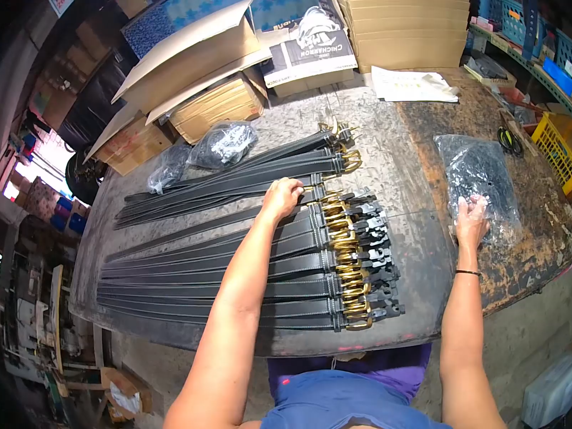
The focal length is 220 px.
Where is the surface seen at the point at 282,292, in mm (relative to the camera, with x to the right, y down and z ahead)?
(-8, 165, 443)

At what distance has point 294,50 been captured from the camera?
2.004ft

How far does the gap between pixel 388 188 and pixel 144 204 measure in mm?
918

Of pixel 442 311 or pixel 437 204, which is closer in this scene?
pixel 442 311

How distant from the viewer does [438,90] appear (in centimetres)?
57.8

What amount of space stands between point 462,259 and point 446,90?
66.0cm

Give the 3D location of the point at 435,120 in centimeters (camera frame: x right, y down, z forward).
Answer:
(49.0, -31.7, 55.4)

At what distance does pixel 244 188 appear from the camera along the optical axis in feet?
2.103

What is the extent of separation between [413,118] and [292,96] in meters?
0.498

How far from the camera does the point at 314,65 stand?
24.45 inches

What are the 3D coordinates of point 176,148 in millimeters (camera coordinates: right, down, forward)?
(-481, -288, 840)

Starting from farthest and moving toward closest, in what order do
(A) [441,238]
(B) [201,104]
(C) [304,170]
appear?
(B) [201,104]
(C) [304,170]
(A) [441,238]

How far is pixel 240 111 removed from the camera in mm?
740

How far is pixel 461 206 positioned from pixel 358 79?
2.254 ft

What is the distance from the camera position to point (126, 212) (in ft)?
2.831

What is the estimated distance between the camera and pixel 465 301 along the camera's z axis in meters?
0.279

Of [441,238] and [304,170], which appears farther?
[304,170]

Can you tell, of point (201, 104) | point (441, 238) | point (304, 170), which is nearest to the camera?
point (441, 238)

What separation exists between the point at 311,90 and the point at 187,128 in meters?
0.530

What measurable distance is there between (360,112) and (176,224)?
0.743 metres

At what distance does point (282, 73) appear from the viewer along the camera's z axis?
652mm

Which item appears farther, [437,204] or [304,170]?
[304,170]

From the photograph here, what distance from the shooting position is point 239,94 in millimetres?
679
